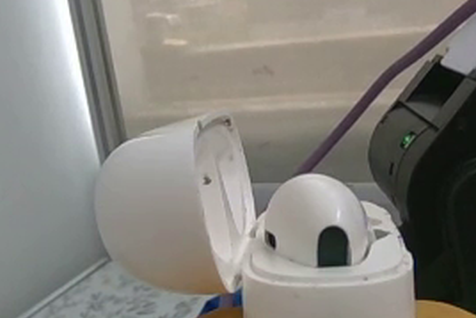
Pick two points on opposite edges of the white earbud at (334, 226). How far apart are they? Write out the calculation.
Real size ≈ 1.3 cm
Edge pixels: (270, 205), (371, 239)
Size in pixels = √((371 − 270)² + (239 − 205)²) = 107 px
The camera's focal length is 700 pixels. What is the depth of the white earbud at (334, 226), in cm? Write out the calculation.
Distance from the camera = focal length × real size ÷ size in pixels = 700 × 1.3 ÷ 107 = 8.5 cm
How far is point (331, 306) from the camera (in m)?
0.07
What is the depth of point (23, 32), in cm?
85.3
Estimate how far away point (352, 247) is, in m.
0.08
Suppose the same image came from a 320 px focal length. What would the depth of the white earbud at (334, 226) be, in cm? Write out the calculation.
Distance from the camera = focal length × real size ÷ size in pixels = 320 × 1.3 ÷ 107 = 3.9 cm
